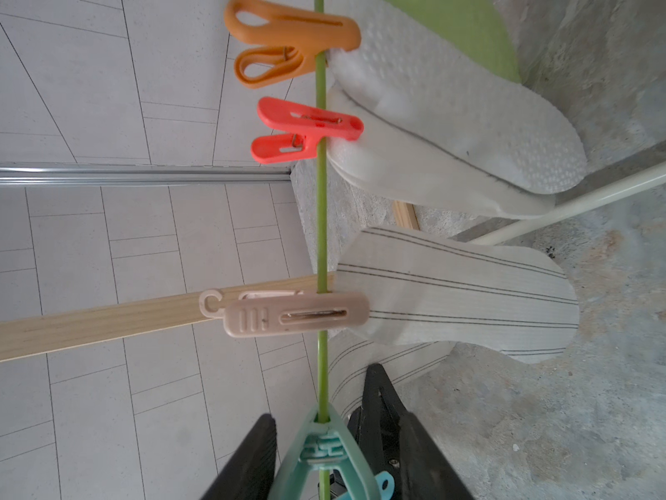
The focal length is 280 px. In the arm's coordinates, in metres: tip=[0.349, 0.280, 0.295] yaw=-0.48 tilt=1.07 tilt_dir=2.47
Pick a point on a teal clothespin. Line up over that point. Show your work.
Teal clothespin: pixel (328, 446)
Spot straight below the gripper: (639, 282)
Offset right in the picture ≈ -0.002 m
Offset up in the picture ≈ -0.010 m
Picture right, in the arm's axes = (cos(yaw), sin(yaw)) = (cos(-0.48), sin(-0.48)) = (0.887, -0.462)
Picture up, in the arm's axes = (-sin(yaw), cos(yaw)) = (0.462, 0.887)
Move = offset right × picture right + offset up × picture up = -0.002 × (0.887, -0.462) + (-0.010) × (0.462, 0.887) = (-0.006, -0.008) m
New position = tip + move = (0.349, 0.280) + (-0.006, -0.008) = (0.343, 0.272) m
Distance to move = √((-0.006)² + (-0.008)²) = 0.010 m
Lined up to begin with (within 0.02 m)? 0.010 < 0.02, so yes
